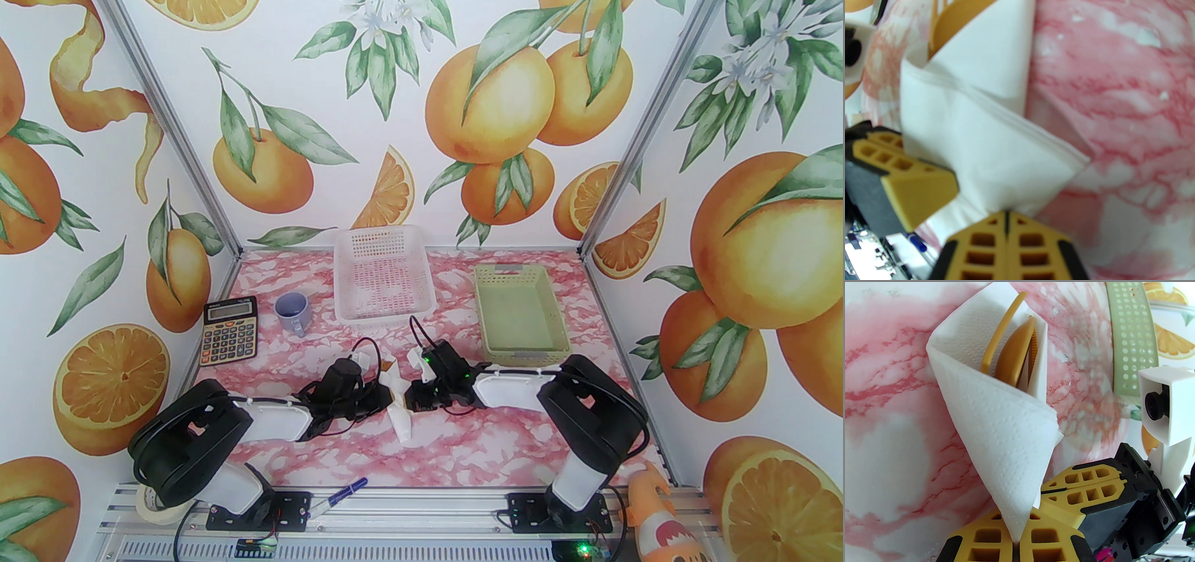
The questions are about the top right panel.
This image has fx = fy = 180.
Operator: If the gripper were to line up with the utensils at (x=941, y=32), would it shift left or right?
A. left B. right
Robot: A.
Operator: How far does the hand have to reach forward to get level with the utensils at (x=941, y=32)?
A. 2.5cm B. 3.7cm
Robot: B.
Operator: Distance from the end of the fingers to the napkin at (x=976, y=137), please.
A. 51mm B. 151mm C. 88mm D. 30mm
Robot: A.
